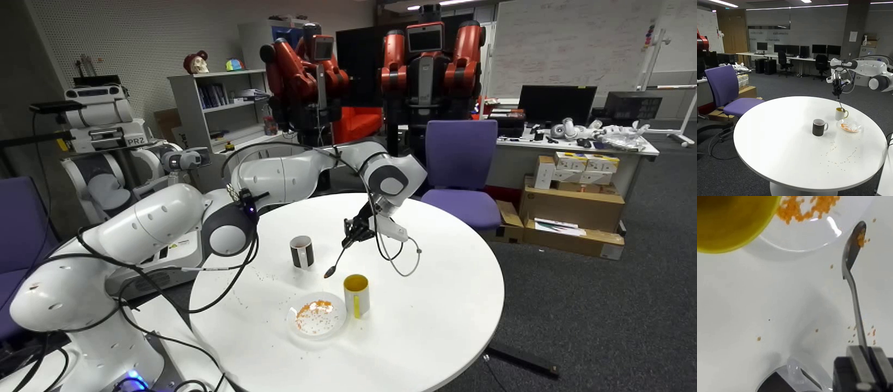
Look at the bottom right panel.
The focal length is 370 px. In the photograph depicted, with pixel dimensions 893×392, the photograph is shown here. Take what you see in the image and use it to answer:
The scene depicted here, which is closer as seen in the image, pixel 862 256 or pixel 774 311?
pixel 774 311

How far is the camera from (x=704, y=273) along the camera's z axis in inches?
13.03

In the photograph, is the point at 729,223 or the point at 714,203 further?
the point at 714,203

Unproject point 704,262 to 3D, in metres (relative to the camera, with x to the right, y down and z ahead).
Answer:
(-0.079, -0.027, 0.325)

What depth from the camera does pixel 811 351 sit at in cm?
48.4

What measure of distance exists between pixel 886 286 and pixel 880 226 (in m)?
0.105

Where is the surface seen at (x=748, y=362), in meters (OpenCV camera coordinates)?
(-0.053, 0.079, 0.416)

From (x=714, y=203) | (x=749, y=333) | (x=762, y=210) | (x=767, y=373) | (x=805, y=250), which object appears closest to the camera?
(x=762, y=210)

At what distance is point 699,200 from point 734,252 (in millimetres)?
75

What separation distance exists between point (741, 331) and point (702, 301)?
0.210ft

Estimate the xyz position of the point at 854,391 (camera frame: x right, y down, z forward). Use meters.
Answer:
(0.020, 0.032, 0.119)

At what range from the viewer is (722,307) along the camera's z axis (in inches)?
14.11

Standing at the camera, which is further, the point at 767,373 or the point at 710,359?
the point at 767,373

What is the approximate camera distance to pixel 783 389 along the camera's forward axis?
429mm

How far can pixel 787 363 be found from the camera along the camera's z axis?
43.3cm

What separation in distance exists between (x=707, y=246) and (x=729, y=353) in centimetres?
20.2

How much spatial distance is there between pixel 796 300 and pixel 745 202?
0.195 m

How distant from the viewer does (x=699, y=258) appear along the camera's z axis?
32.1 cm

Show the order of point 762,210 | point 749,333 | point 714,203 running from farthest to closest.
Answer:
1. point 749,333
2. point 714,203
3. point 762,210

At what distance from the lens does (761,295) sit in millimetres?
383

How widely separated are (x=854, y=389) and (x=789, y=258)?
0.274 meters

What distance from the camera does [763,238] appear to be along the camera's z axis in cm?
33.6

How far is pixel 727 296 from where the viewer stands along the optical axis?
1.169 feet
